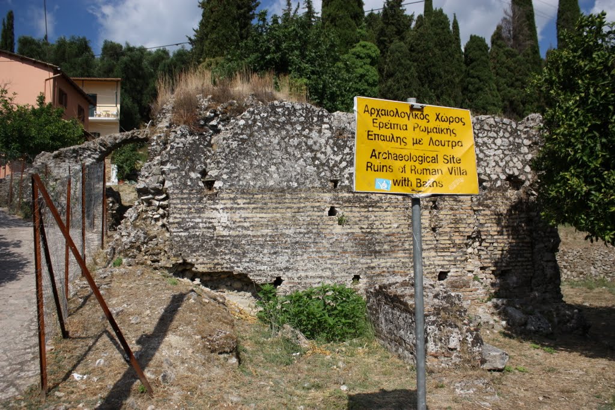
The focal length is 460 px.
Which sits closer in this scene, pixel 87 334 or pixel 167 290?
pixel 87 334

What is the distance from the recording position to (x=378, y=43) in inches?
1164

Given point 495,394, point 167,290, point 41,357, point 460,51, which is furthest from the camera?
point 460,51

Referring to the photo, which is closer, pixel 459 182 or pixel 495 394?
pixel 459 182

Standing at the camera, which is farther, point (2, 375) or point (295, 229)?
point (295, 229)

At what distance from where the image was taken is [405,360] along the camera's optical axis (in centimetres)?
588

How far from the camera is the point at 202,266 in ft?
23.4

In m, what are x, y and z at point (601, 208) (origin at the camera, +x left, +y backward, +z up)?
(-3.87, -6.00, -0.04)

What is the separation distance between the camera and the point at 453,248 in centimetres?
803

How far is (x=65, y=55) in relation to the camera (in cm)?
3272

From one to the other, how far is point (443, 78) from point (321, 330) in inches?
840

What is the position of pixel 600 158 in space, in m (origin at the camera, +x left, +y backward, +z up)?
(-3.85, -6.00, 0.62)

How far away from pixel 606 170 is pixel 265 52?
12073mm

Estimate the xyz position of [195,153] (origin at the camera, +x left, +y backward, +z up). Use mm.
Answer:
(1807, -7355, 833)

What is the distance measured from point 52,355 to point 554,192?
659 cm

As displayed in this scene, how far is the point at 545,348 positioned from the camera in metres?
7.02

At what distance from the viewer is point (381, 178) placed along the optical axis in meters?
3.17

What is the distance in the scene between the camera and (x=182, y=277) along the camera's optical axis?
728cm

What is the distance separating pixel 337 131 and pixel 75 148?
7647 mm

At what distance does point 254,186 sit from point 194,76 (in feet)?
8.91

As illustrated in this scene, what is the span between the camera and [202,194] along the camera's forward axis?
23.7 ft

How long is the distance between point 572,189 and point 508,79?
919 inches

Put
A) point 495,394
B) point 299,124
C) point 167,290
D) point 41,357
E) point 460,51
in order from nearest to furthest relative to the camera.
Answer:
point 41,357, point 495,394, point 167,290, point 299,124, point 460,51
